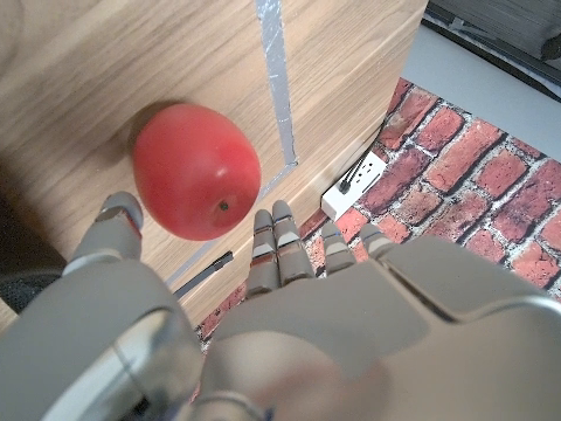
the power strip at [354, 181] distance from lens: 53 cm
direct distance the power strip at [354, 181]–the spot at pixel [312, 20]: 36 cm
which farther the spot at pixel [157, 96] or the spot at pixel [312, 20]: The spot at pixel [312, 20]
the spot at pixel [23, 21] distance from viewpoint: 9 cm
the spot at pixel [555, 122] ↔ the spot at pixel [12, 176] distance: 179 cm
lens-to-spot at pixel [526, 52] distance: 124 cm
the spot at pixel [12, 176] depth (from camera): 12 cm
